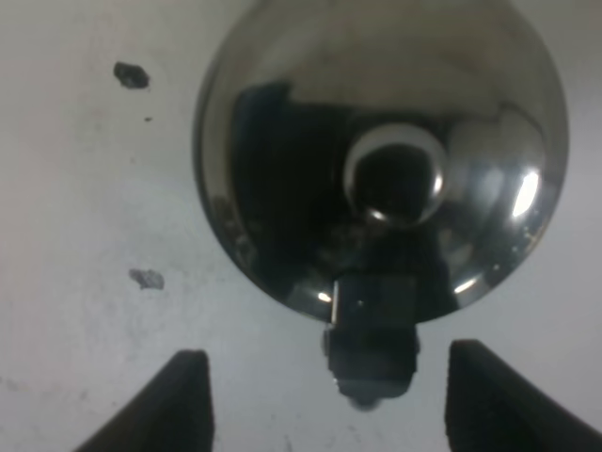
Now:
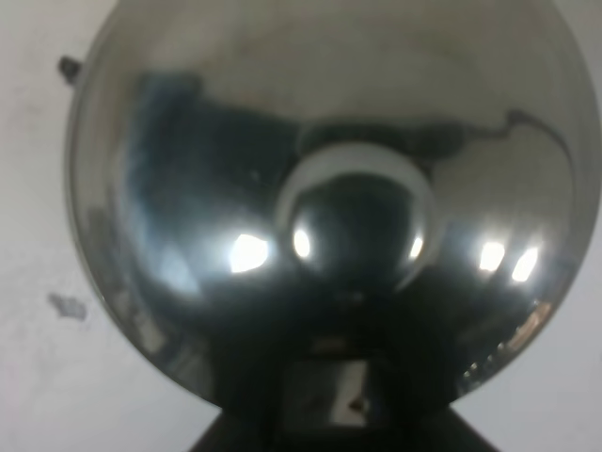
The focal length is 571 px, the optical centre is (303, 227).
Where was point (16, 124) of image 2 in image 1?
[85, 126]
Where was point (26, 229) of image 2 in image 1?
[105, 215]
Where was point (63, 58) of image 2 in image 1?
[117, 64]
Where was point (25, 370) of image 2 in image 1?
[118, 339]
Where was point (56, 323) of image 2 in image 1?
[139, 293]
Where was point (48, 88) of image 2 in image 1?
[108, 91]
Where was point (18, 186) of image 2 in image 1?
[93, 180]
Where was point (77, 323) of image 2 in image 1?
[157, 292]
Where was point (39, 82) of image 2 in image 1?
[100, 87]
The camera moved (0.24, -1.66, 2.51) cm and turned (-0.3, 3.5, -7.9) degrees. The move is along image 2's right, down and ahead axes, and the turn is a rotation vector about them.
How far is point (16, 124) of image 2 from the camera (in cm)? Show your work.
Match in image 1: (85, 126)
Lens distortion: small
Without the rotation = (85, 126) rotated by (0.3, -3.5, 7.9) degrees = (61, 88)
Shift in x = 61 - 16 = 45 px
Pixels from centre = 61 - 303 = -242 px
Depth = (focal length * move right - pixels from centre * move ahead) / shift = (571 * 0.24 - (-242) * 2.51) / 45 = (137.04 - (-607.42)) / 45 = 744.46 / 45 = 16.5 cm
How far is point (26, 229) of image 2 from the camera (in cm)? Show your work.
Match in image 1: (105, 215)
Lens distortion: small
Without the rotation = (105, 215) rotated by (0.3, -3.5, 7.9) degrees = (69, 182)
Shift in y = 182 - 229 = -47 px
Pixels from centre = 182 - 227 = -45 px
Depth = (focal length * move down - pixels from centre * move ahead) / shift = (571 * (-1.66) - (-45) * 2.51) / (-47) = (-947.86 - (-112.95)) / (-47) = -834.91 / (-47) = 17.8 cm
